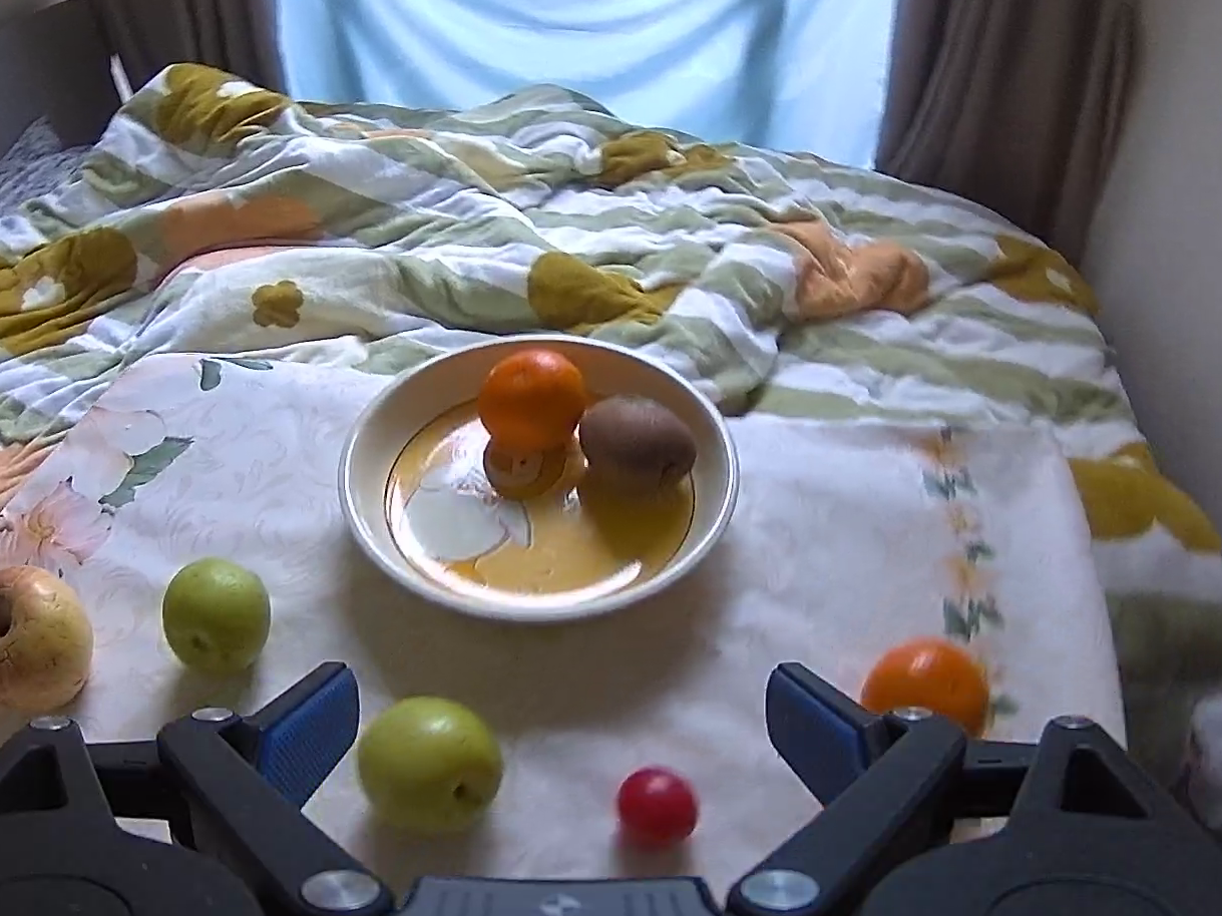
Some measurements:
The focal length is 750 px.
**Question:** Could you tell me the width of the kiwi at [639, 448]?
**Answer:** It measures about 5.7 cm.

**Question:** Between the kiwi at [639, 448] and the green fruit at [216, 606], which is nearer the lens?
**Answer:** the green fruit

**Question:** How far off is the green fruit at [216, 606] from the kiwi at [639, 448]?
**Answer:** Approximately 20.5 cm.

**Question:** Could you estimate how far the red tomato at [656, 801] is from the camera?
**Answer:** Roughly 25.4 cm.

